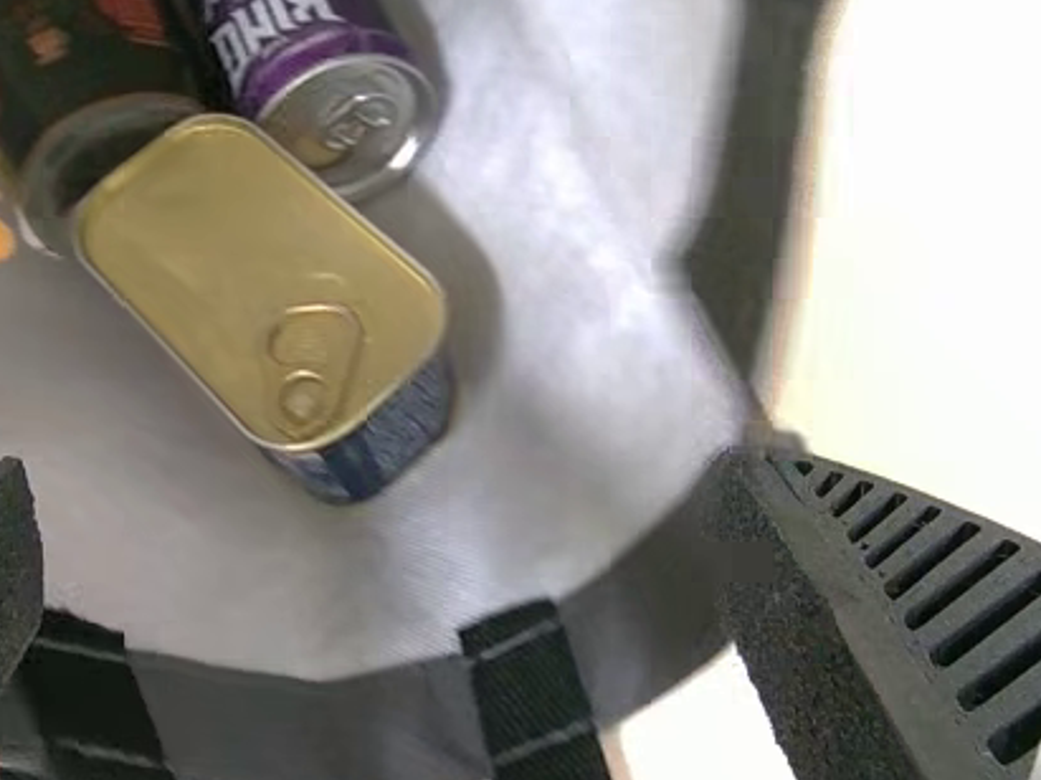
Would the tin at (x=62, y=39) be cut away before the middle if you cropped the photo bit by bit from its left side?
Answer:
Yes
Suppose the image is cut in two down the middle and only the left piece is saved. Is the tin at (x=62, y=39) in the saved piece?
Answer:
Yes
